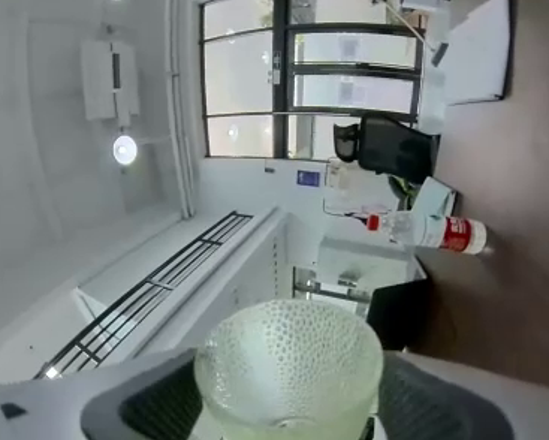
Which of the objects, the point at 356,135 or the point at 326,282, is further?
the point at 326,282

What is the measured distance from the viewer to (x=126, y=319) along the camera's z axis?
248.0cm

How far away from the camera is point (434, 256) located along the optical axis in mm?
549

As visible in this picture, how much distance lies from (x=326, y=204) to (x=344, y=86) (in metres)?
2.161

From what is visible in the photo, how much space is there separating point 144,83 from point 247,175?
2.961 meters

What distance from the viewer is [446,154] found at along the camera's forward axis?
1.774 ft

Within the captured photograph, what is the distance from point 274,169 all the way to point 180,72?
2937mm

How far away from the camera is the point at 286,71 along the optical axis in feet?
12.841

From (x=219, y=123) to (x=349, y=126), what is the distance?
413.6 centimetres

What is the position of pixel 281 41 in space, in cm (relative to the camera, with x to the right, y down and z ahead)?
(9.0, -333.6, 369.0)

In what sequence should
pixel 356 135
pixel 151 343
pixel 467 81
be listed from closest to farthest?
pixel 467 81 < pixel 356 135 < pixel 151 343

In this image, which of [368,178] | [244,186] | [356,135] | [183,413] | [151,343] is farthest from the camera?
[244,186]

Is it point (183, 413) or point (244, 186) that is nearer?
point (183, 413)

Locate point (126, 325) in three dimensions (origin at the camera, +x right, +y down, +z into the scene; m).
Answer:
(-1.881, 1.274, 2.400)

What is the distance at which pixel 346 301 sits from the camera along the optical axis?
4.971 metres

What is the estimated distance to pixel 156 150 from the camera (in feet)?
16.393

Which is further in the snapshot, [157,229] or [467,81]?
[157,229]

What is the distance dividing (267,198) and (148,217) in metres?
2.790

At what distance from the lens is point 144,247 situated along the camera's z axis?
4140mm

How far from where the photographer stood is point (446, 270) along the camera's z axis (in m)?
0.456

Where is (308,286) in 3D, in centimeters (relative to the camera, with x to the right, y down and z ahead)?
(82.7, 161.2, 526.5)

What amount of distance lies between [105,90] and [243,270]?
374.5 centimetres

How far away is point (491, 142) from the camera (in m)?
0.316
